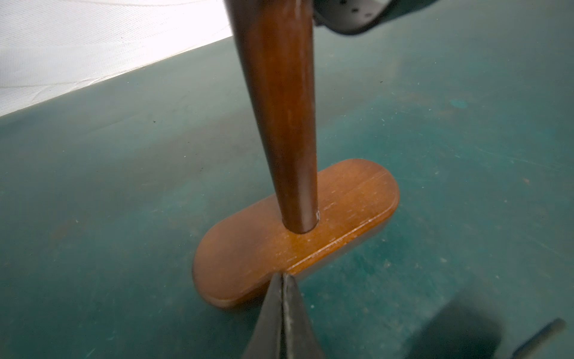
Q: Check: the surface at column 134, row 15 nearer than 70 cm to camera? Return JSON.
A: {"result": true}
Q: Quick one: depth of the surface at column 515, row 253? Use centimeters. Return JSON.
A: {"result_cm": 10.1}
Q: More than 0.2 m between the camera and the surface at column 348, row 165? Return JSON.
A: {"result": false}
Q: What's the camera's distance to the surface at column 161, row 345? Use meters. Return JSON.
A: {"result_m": 0.098}
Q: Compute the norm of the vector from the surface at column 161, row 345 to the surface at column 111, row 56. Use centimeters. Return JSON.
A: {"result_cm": 39.6}
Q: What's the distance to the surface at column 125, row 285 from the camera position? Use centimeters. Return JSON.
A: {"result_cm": 11.8}
